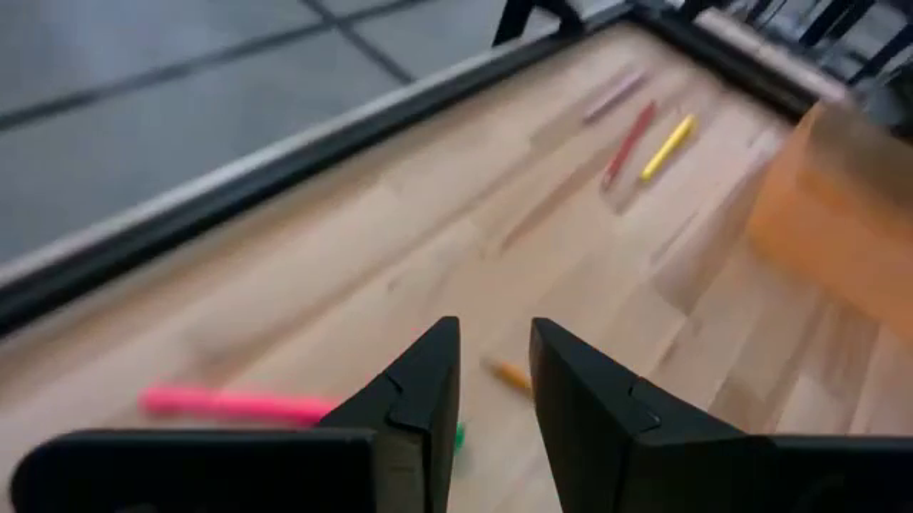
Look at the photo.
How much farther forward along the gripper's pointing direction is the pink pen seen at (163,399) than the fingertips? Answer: 10.7 cm
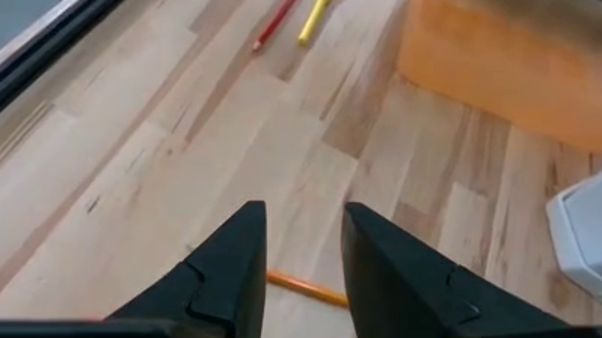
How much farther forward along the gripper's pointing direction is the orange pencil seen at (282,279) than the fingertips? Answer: 20.6 cm
